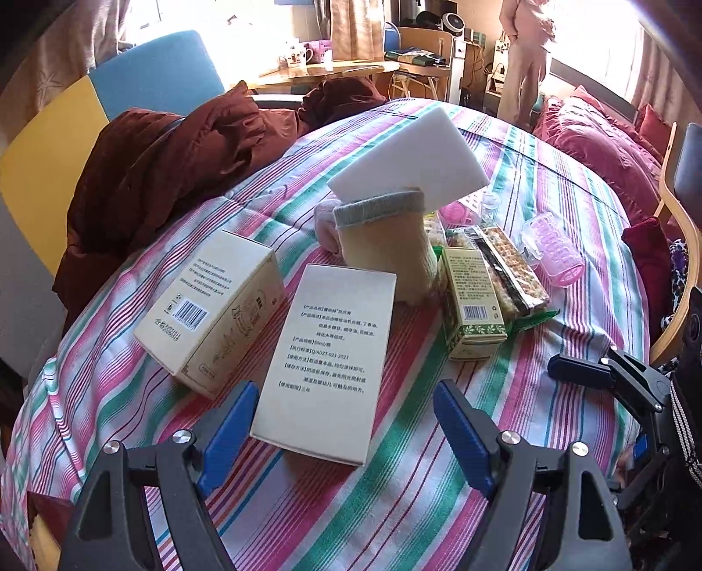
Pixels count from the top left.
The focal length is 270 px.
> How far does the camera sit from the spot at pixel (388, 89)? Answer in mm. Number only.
916
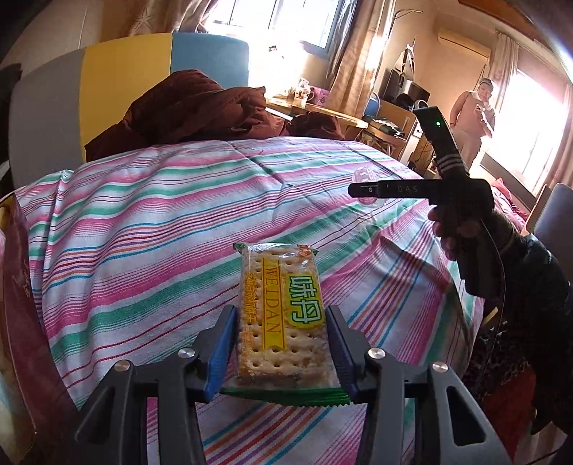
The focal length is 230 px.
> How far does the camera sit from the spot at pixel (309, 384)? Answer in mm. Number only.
87
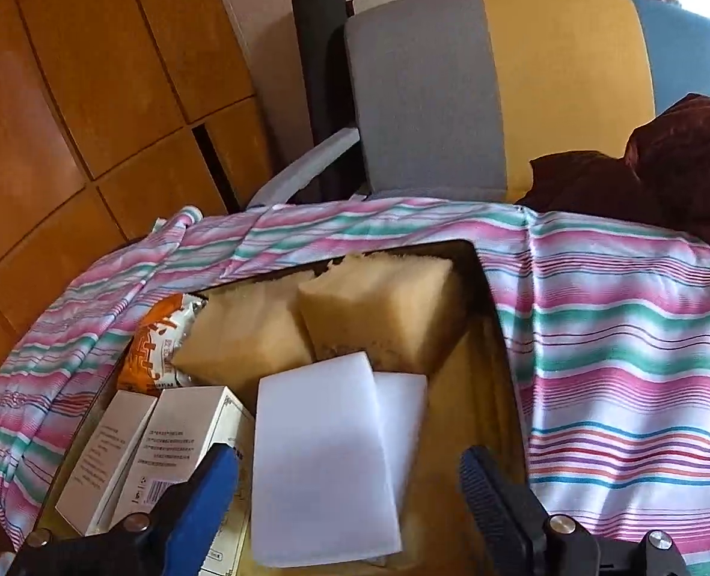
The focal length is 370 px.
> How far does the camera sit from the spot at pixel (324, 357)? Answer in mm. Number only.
219
